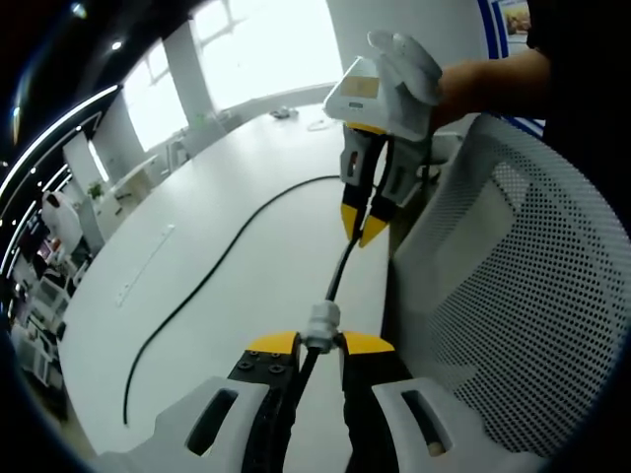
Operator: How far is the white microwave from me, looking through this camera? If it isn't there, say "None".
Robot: None
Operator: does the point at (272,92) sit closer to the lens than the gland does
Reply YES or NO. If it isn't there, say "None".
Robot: NO.
